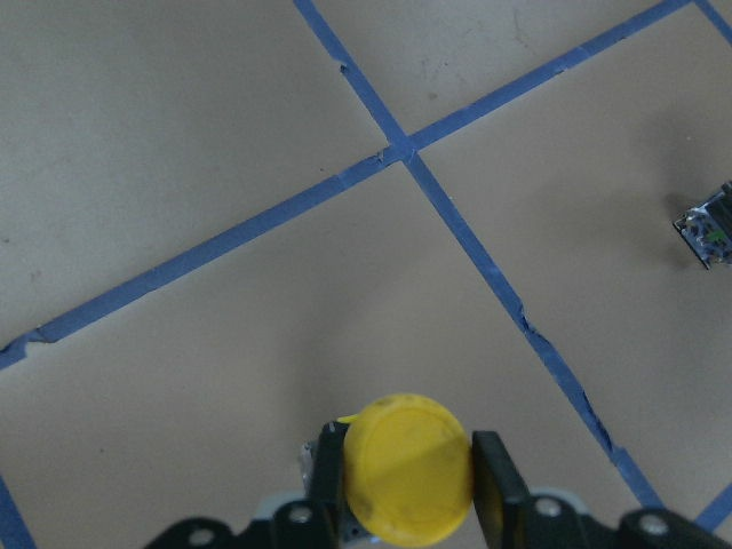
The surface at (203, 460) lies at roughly 23 centimeters from the camera.
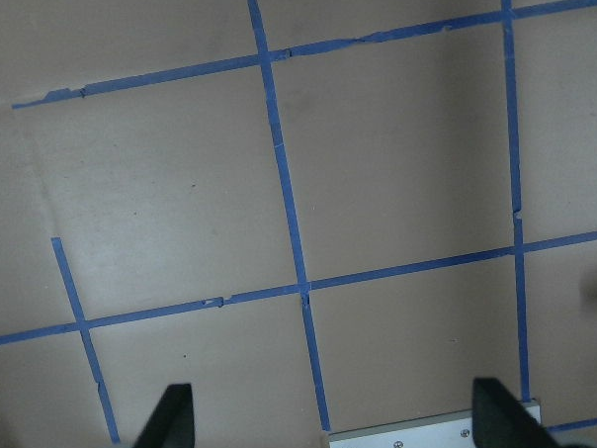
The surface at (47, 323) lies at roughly 51 centimeters from the camera.
